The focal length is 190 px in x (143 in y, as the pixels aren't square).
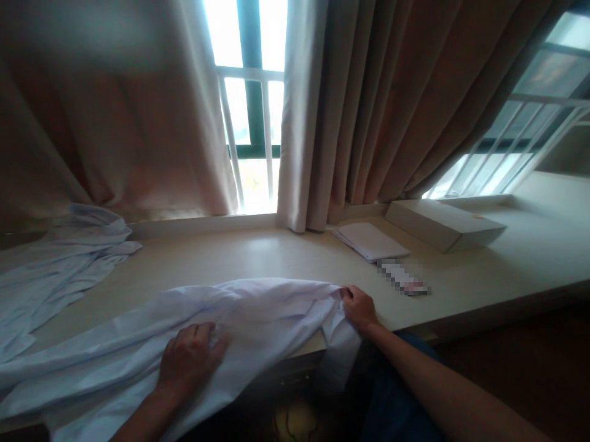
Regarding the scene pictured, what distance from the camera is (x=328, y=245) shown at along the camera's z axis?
78.3cm

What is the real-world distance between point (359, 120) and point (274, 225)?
1.991 ft

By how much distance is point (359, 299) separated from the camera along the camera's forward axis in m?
0.449

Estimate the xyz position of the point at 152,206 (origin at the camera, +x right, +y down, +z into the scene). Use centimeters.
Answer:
(-55.8, -7.8, 75.2)

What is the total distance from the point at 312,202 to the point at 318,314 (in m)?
0.478

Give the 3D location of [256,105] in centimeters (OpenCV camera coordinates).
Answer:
(-13.1, -52.6, 66.9)

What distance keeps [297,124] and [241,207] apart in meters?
0.490

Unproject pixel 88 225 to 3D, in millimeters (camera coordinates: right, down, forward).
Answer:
(-692, 19, 640)

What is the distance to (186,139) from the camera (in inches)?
23.83

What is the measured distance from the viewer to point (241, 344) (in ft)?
1.272

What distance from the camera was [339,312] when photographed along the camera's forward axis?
1.518 feet

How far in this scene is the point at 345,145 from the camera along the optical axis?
65.4 cm

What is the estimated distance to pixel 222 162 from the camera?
698 mm

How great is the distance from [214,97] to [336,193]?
1.852 feet

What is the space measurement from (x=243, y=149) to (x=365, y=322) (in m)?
0.834

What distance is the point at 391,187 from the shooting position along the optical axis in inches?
35.51

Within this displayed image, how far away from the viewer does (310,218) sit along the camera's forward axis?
2.545ft

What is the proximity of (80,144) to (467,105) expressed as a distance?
1.292 metres
